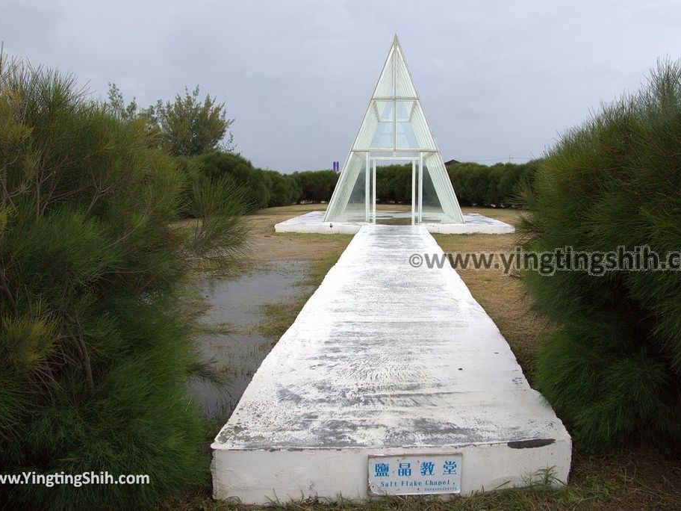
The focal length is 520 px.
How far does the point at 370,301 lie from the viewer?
4820 millimetres

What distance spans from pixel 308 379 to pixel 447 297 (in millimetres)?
2407

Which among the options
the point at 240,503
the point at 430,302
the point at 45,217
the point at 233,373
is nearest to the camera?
the point at 45,217

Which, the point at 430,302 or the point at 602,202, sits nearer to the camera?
the point at 602,202

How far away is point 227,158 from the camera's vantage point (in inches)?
763

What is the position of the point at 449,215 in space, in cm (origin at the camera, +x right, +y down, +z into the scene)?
(295, -108, 1391)

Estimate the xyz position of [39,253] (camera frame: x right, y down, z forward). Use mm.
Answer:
(-926, -6, 1595)

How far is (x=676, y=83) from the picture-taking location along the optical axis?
2.35 m

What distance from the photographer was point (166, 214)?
88.1 inches

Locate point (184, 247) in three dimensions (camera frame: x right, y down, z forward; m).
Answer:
(-0.70, -0.04, 2.31)

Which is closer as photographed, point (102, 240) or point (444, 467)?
point (102, 240)

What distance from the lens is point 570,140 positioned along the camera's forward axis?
9.76ft

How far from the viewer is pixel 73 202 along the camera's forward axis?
1938 millimetres

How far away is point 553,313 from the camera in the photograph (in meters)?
2.80

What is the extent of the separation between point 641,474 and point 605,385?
39cm

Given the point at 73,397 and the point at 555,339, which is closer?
the point at 73,397

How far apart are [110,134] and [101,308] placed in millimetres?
669

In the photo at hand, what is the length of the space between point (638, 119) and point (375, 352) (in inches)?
78.3

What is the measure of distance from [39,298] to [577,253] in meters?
2.34

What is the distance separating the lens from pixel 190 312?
100 inches

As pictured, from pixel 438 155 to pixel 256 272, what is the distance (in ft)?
23.1

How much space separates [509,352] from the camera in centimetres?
335

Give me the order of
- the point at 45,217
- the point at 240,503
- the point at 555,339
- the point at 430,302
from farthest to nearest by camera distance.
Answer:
the point at 430,302
the point at 555,339
the point at 240,503
the point at 45,217
